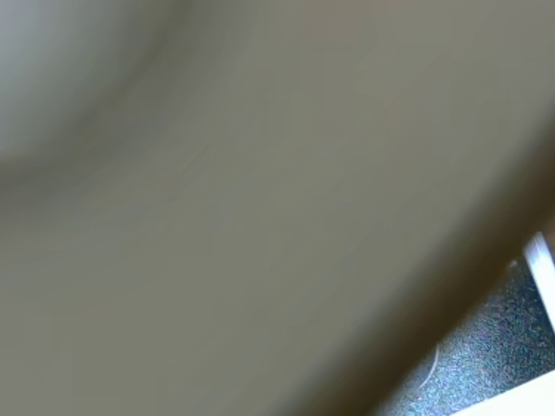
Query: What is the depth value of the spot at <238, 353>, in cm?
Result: 9.7 cm
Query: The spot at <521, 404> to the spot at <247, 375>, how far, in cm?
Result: 5.6 cm
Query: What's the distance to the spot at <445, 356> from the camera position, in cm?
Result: 9.6 cm
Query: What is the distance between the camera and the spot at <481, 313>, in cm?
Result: 9.6 cm
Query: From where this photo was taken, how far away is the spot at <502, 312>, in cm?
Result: 9.6 cm
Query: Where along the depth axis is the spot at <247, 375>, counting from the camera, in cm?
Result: 9.7 cm
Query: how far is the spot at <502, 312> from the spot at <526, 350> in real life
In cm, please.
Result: 1.0 cm
